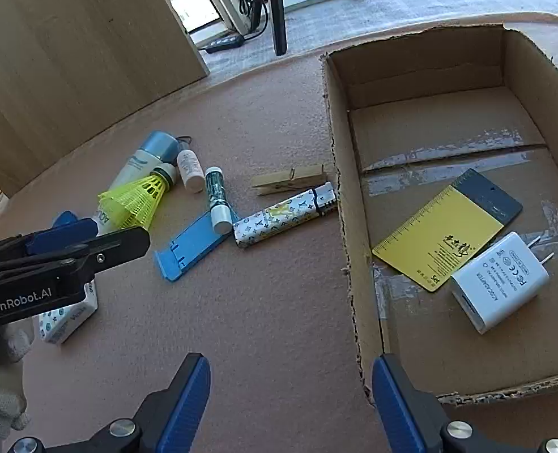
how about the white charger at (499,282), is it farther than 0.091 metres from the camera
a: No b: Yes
b

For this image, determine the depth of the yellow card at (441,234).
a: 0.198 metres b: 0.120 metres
a

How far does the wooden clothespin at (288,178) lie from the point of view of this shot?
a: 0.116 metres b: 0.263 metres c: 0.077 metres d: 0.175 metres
b

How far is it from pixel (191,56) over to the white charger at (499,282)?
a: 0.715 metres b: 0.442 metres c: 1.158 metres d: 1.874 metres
b

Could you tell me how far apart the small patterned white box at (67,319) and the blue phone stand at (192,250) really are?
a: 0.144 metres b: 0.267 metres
a

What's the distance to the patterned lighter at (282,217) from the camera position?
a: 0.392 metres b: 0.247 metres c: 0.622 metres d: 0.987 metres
b

